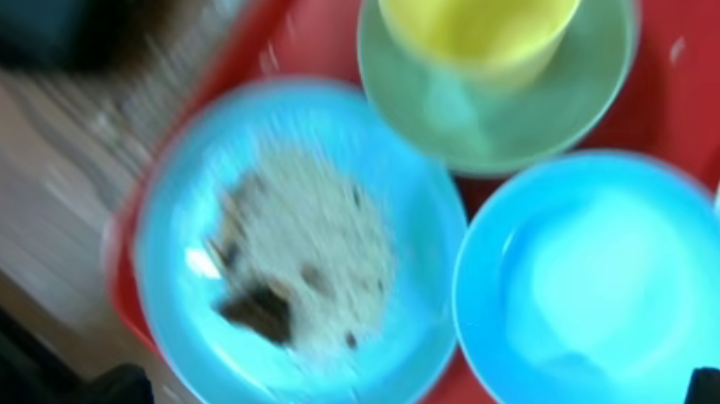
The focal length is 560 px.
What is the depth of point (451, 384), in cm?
28.6
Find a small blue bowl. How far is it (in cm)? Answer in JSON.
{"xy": [605, 294], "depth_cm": 26.9}
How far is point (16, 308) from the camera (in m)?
0.36
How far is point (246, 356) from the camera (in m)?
0.31
